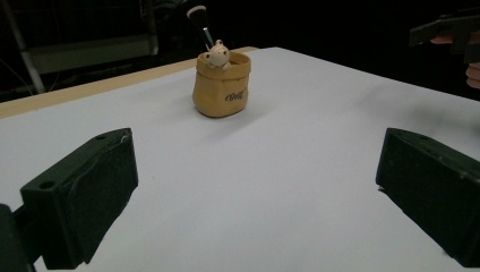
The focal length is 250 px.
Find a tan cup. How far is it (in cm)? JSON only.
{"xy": [221, 90], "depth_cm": 33.6}
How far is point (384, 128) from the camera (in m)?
0.375
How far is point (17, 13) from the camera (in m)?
1.362
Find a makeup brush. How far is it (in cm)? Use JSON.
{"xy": [197, 13], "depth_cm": 34.6}
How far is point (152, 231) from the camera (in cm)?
20.3
